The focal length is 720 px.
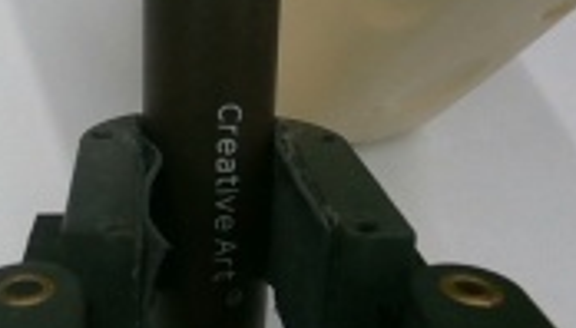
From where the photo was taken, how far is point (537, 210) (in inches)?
10.07

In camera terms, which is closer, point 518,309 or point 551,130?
point 518,309

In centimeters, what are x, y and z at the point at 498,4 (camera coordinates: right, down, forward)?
(4.3, -3.4, 16.2)

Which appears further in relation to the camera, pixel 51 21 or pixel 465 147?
pixel 465 147

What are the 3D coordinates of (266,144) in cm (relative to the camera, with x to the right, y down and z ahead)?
(-0.3, -0.2, 8.9)

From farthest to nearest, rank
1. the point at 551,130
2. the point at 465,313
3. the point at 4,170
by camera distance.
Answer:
the point at 551,130 → the point at 4,170 → the point at 465,313

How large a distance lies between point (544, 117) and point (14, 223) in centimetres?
19.0

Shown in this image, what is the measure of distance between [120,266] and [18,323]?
0.039ft

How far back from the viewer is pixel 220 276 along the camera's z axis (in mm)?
89

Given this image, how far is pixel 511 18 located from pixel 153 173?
0.382ft

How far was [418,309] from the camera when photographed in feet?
0.234

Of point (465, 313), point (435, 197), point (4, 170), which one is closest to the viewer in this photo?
point (465, 313)

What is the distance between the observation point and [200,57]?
8.1cm

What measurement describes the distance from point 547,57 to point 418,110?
3.95 inches

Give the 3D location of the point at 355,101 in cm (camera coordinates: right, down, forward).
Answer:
(1.6, -1.6, 18.4)

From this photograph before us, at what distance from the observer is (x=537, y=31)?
192 mm

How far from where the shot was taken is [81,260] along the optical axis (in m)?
0.069

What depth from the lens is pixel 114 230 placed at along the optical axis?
7.0cm

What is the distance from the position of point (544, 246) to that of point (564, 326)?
0.025m

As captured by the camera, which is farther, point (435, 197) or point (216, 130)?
point (435, 197)

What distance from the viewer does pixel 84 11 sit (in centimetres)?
21.6

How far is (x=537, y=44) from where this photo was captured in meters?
0.294
